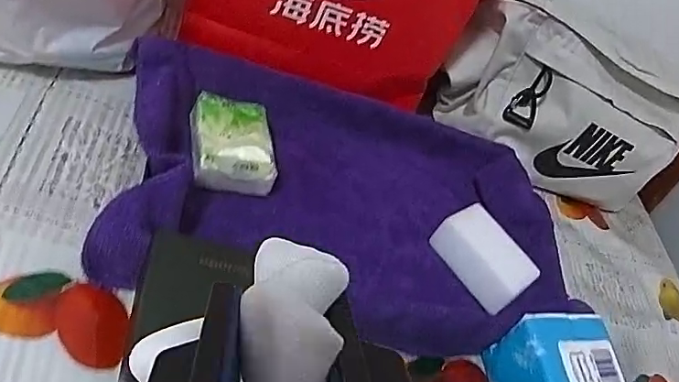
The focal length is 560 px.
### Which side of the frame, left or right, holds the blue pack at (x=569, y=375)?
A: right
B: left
A

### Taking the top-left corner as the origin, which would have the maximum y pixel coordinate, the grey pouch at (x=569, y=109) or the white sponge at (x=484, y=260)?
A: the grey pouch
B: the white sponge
B

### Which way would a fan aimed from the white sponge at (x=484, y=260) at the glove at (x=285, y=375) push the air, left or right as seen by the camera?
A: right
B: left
B

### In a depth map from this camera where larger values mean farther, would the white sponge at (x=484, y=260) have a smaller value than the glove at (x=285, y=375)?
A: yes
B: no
B

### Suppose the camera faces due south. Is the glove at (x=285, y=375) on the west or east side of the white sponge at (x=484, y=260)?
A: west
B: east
B

